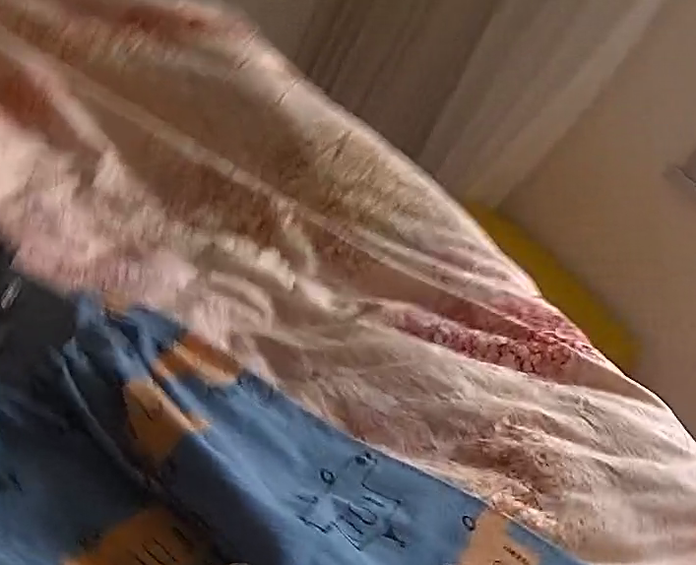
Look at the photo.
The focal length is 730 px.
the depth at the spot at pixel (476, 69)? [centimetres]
196.4 centimetres
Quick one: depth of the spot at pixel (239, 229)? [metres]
0.583 metres
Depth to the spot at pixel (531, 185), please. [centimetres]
191.4 centimetres
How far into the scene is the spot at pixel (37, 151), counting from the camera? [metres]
0.582 metres
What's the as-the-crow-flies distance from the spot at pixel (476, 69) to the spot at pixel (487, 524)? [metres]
1.743 metres
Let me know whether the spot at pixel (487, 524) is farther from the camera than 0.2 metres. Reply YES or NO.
YES
